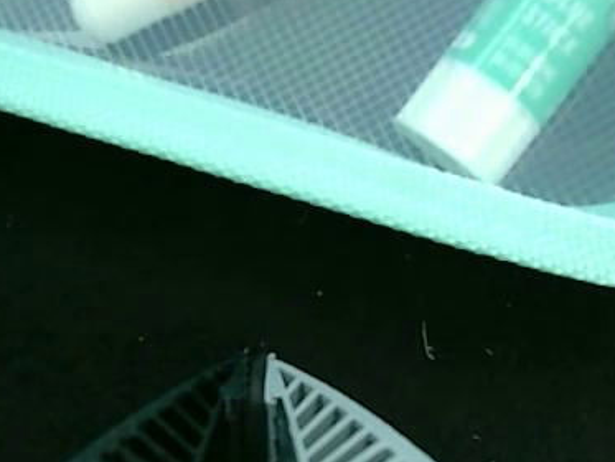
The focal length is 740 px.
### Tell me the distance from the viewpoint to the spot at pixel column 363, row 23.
Estimated at 6.1in.

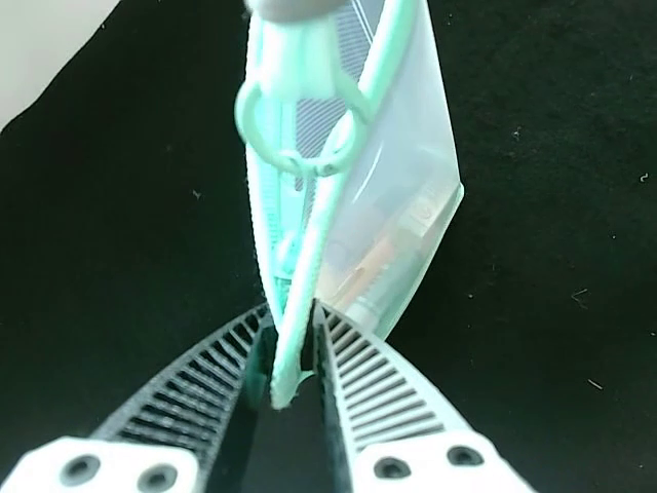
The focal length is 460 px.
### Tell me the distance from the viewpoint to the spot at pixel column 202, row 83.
Estimated at 14.6in.

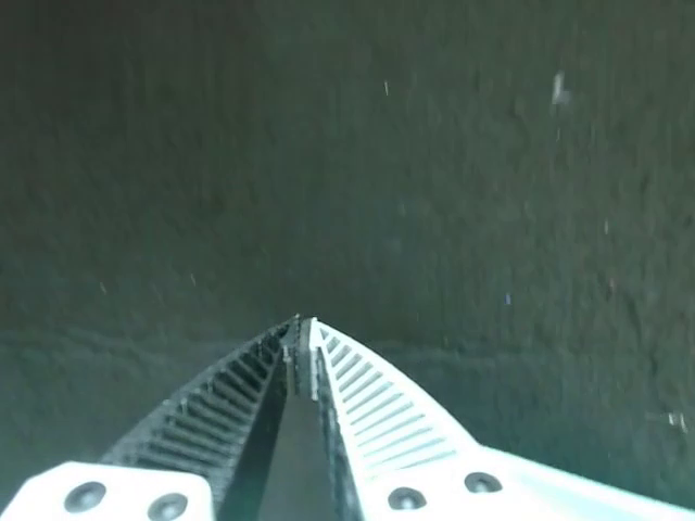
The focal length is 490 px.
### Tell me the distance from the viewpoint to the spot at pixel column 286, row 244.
Estimated at 8.0in.

